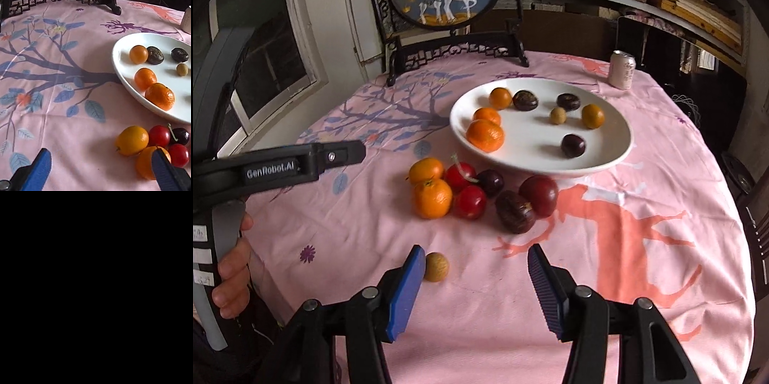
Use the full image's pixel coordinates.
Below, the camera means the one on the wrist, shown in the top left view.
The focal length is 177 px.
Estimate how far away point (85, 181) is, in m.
0.188
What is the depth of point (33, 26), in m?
0.408
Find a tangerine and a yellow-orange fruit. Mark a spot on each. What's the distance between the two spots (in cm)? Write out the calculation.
Tangerine: at (144, 165), depth: about 18.4 cm
Yellow-orange fruit: at (132, 140), depth: about 20.0 cm
Difference across the image: about 2.9 cm
Depth difference = 20.0 - 18.4 = 1.6 cm
Straight-line distance = sqrt(difference across the image^2 + depth difference^2) = sqrt(2.9^2 + 1.6^2) = 3.3 cm
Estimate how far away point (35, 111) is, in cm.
24.1
